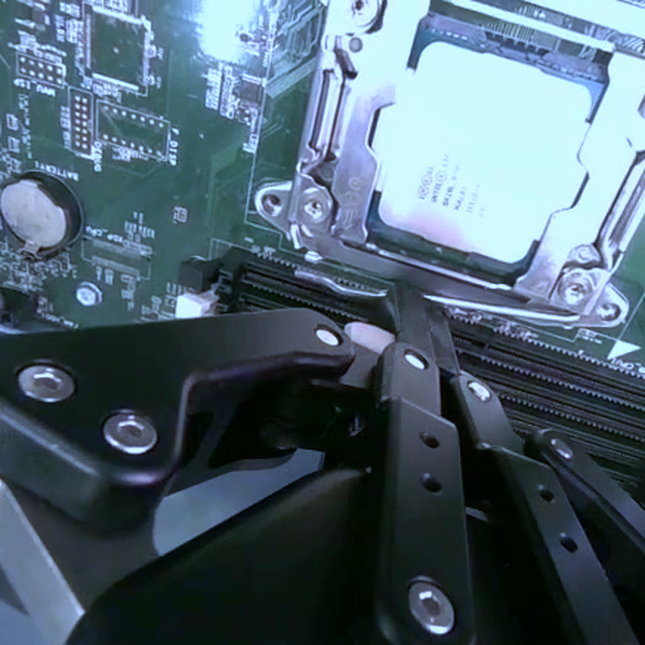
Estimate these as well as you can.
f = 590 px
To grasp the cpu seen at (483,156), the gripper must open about 4.9cm.
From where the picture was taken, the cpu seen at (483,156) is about 13.6cm away.
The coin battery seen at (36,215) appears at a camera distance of 16.7cm.
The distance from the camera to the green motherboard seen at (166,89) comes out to 14.9cm.
